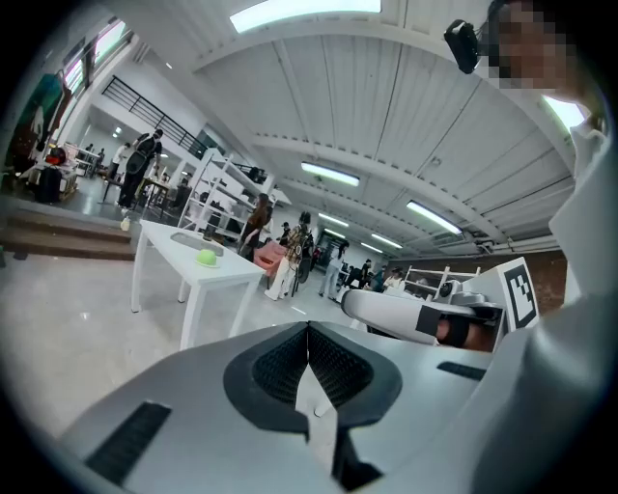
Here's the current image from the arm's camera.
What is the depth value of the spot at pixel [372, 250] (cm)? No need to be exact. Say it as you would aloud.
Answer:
five hundred twenty-four centimetres
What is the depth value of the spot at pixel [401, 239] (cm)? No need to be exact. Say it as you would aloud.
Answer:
four hundred seventy-six centimetres
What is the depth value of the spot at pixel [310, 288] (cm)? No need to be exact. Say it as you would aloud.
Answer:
four hundred four centimetres
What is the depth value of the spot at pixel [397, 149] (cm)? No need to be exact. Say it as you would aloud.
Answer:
one hundred sixty-nine centimetres
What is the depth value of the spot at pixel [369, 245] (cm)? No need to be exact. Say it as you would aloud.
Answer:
five hundred twenty-four centimetres
